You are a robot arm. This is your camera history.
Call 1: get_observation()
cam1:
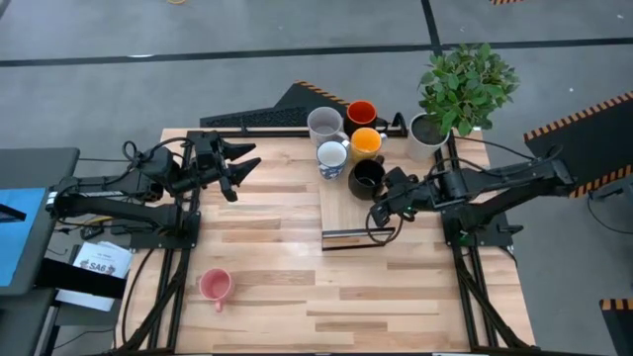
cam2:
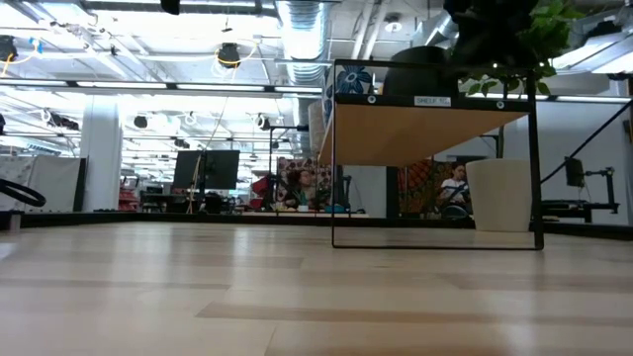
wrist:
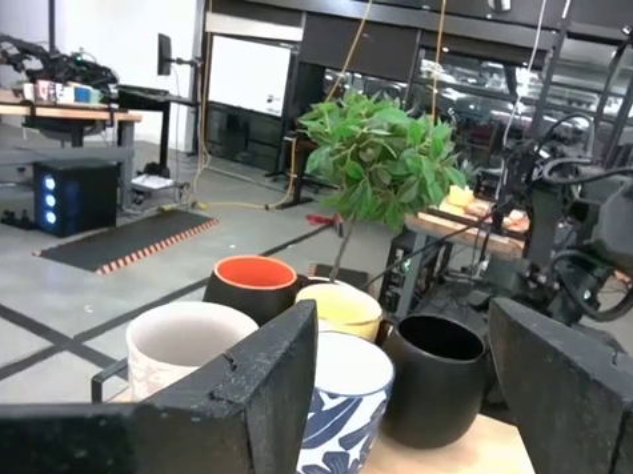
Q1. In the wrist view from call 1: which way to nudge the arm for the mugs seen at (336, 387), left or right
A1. left

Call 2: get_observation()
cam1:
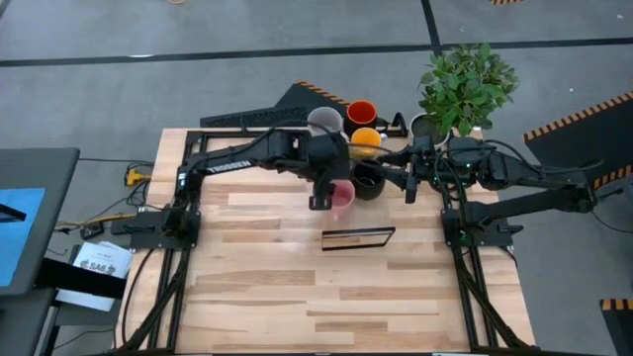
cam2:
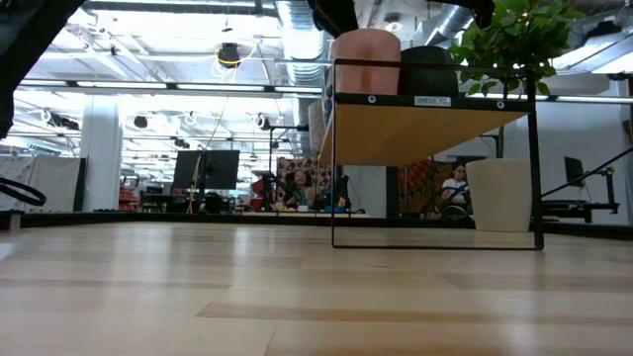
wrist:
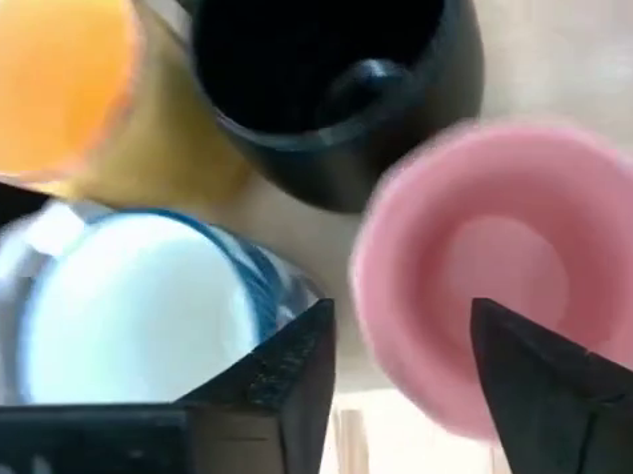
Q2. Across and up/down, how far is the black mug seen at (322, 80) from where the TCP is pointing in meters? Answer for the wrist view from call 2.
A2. 0.034 m to the left, then 0.059 m up

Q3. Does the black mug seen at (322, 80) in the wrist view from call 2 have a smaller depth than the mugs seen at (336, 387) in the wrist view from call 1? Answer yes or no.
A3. yes

